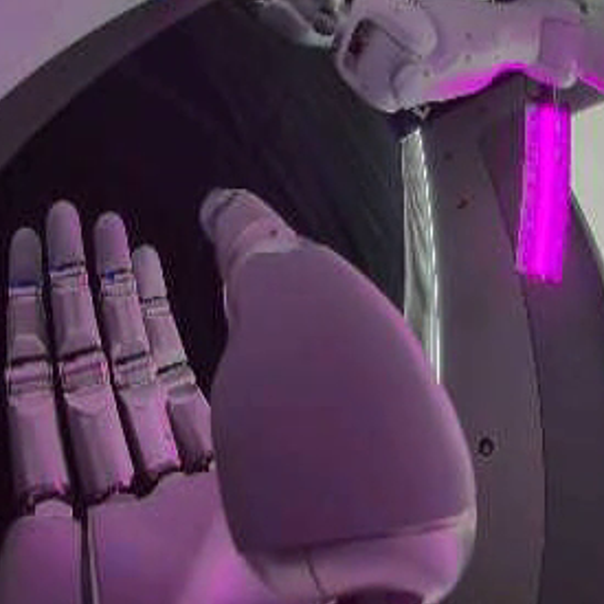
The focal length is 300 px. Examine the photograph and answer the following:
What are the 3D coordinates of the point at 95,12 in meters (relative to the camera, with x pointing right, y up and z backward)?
(-0.149, 0.184, -0.147)

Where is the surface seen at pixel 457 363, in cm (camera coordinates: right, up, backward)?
(101.1, -31.1, -178.9)

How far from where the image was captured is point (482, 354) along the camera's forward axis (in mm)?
1697

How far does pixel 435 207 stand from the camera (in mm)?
2437

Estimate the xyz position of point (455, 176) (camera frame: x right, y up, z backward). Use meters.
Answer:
(1.385, 0.857, -2.394)

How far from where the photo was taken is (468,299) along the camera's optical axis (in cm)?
190.9

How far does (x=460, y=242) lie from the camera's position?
83.86 inches

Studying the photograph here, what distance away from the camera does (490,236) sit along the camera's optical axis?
1.950 metres

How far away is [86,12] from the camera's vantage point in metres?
0.137

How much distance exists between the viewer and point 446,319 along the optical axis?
6.458 ft

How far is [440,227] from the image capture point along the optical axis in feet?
7.620

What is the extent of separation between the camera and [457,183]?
2.352 metres
